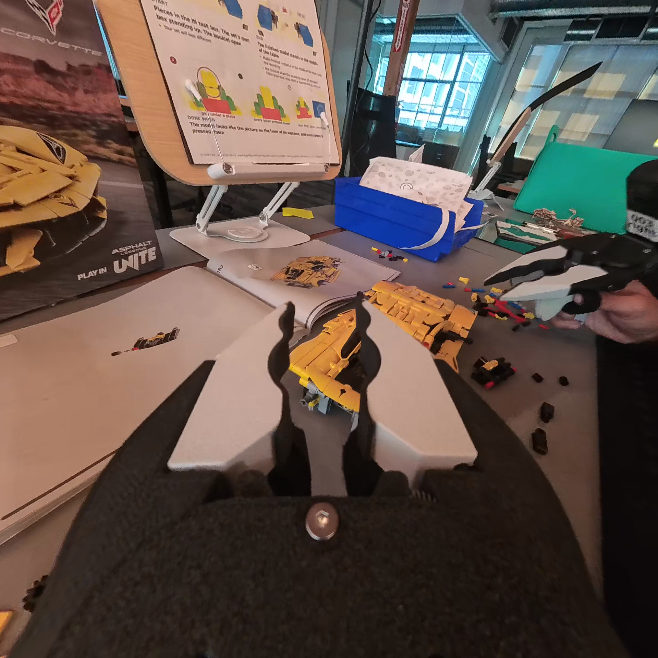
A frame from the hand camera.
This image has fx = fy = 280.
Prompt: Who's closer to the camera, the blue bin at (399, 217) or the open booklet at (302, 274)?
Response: The open booklet.

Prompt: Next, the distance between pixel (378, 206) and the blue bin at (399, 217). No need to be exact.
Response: Roughly 5 cm.

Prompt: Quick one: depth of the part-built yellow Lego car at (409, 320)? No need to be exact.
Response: Roughly 25 cm.

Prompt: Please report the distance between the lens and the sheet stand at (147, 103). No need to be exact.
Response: Roughly 29 cm.

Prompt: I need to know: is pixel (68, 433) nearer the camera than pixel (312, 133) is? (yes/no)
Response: Yes.

